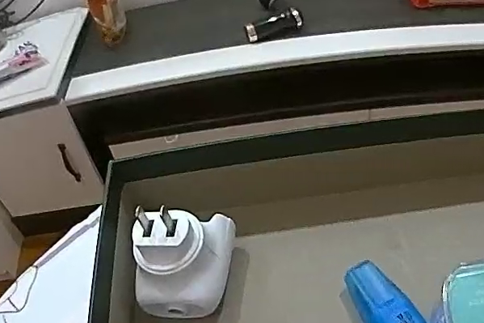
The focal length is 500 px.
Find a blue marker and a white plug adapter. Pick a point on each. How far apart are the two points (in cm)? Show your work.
Blue marker: pixel (390, 312), depth ~ 23.4 cm
White plug adapter: pixel (180, 259), depth ~ 24.1 cm
Difference across the image ~ 10.6 cm
Depth difference = 24.1 - 23.4 = 0.7 cm
Total distance = sqrt(difference across the image**2 + depth difference**2) = sqrt(10.6**2 + 0.7**2) = 10.6 cm
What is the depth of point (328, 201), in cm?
29.9
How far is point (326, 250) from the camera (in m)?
0.283
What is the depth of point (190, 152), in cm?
27.8
